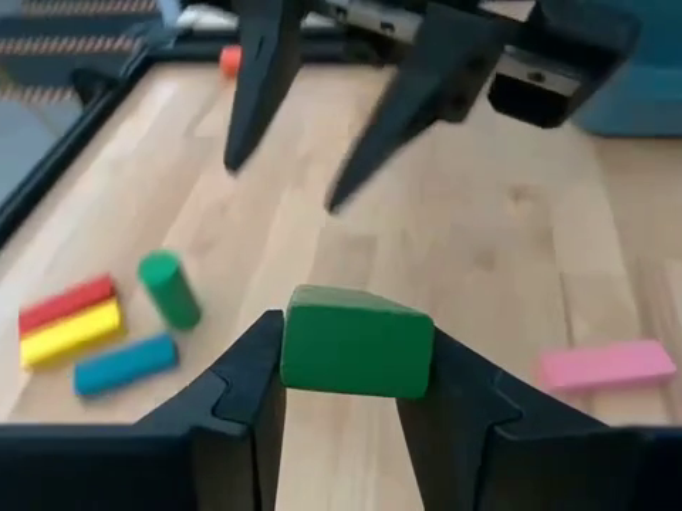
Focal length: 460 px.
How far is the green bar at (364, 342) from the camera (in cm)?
7.6
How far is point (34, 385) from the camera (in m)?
0.337
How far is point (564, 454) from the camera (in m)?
0.045
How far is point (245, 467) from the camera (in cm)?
6.1
